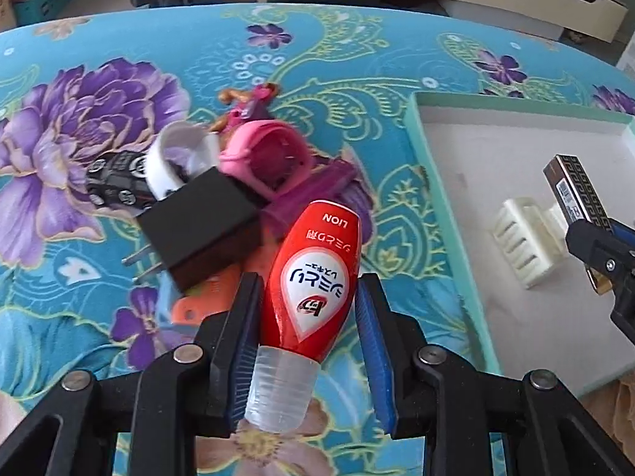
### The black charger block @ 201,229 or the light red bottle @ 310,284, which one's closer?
the light red bottle

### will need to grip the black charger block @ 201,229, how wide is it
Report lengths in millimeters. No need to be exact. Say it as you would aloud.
fifty-two millimetres

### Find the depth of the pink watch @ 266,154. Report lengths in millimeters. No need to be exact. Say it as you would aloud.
two hundred twenty-five millimetres

